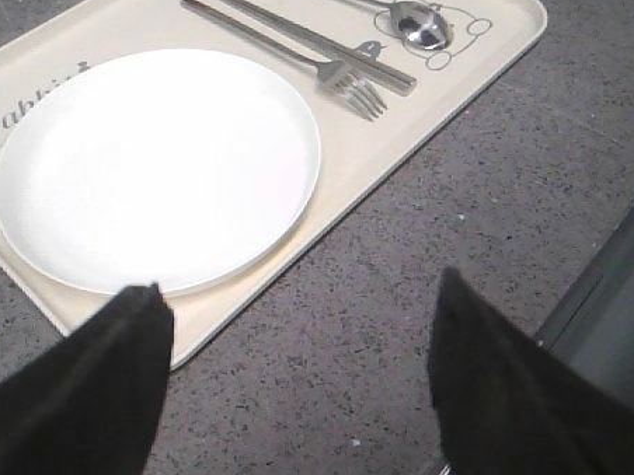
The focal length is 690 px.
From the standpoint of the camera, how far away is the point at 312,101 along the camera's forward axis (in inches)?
17.15

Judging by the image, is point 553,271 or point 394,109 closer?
point 553,271

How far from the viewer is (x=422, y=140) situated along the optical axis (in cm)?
41.0

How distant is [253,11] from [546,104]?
8.43 inches

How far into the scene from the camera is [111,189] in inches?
15.48

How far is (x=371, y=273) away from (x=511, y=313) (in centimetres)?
7.2

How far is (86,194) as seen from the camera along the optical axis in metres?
0.392

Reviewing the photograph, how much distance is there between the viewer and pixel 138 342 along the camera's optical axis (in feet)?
0.344

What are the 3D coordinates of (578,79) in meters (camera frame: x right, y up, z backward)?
(0.169, 0.102, -0.443)

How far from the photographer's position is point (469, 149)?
1.350ft

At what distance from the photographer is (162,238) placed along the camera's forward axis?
0.372 meters

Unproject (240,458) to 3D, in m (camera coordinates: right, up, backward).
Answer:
(-0.034, -0.097, -0.312)

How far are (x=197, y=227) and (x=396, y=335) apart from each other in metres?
0.122

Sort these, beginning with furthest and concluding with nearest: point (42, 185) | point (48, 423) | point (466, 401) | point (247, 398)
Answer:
point (42, 185), point (247, 398), point (466, 401), point (48, 423)

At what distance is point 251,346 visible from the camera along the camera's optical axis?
34.2 centimetres

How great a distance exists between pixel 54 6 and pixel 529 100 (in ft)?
1.157

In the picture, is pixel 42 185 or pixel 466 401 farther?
pixel 42 185

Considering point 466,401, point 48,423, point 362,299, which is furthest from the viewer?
point 362,299

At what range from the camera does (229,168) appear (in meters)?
0.399

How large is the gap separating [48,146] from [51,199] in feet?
0.126

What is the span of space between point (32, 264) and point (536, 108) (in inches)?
12.06

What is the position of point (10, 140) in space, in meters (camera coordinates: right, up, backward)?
(-0.178, 0.056, -0.394)

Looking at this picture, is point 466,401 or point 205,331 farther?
point 205,331
